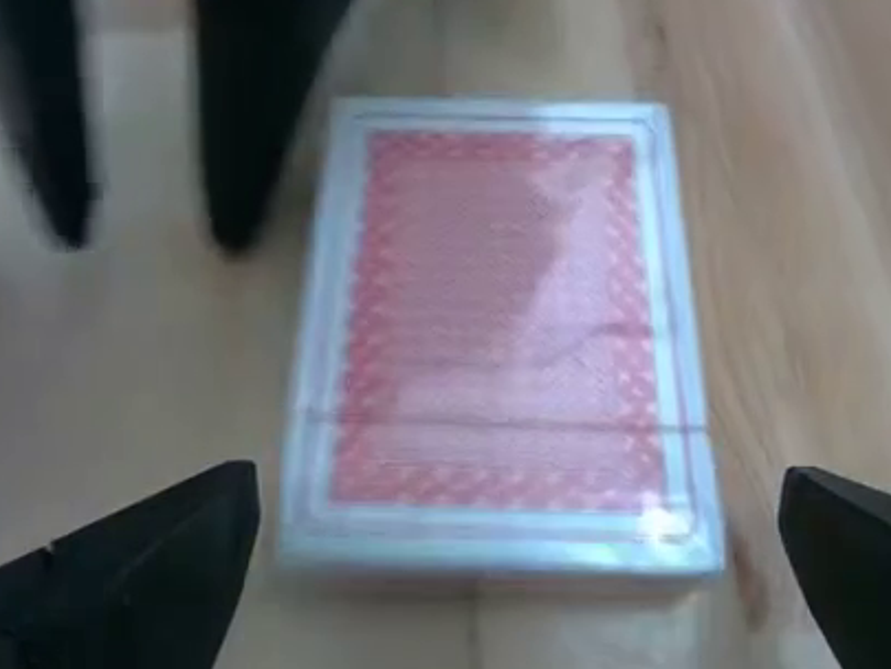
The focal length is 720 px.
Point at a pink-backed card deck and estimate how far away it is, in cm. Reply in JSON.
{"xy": [502, 333], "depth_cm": 12.2}
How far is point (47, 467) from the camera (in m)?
0.130
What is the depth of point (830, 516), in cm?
9.4
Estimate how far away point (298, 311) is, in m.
0.144
